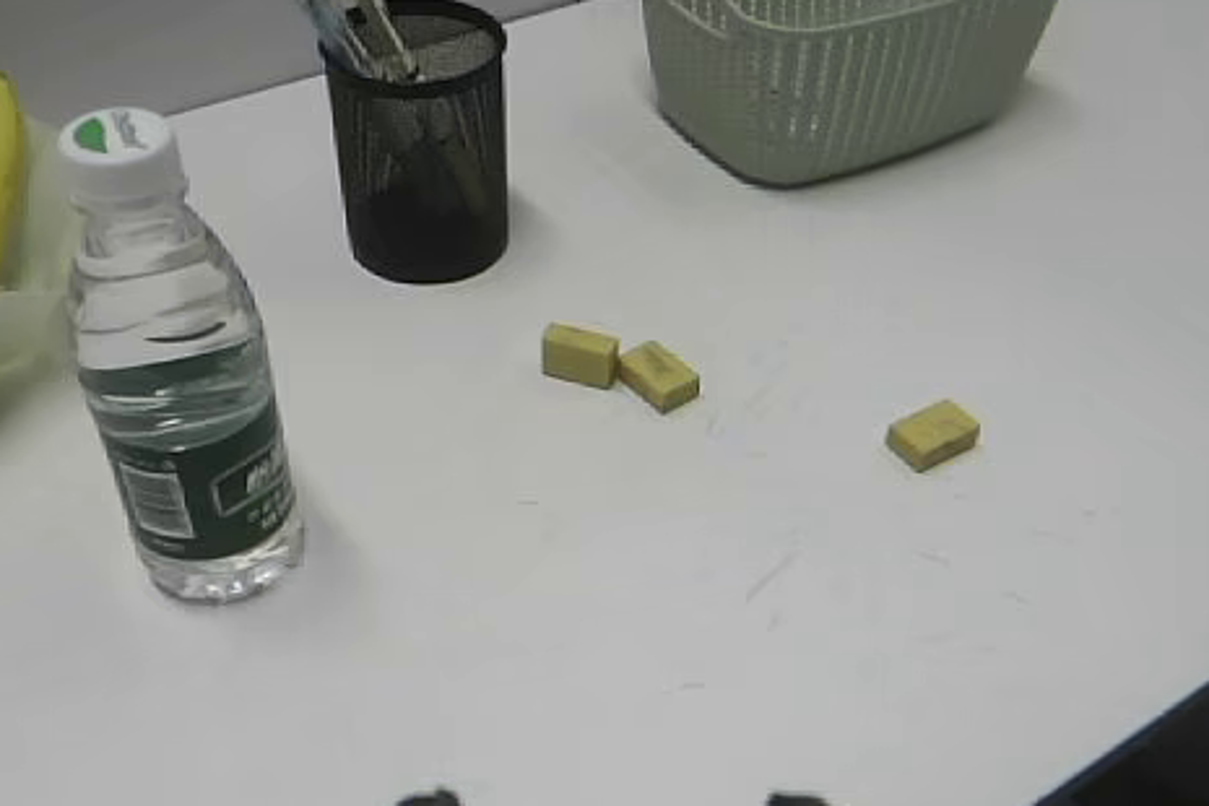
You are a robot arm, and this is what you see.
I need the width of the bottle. I'd put it at 5.6 cm.
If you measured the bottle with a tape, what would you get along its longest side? Probably 16.9 cm.
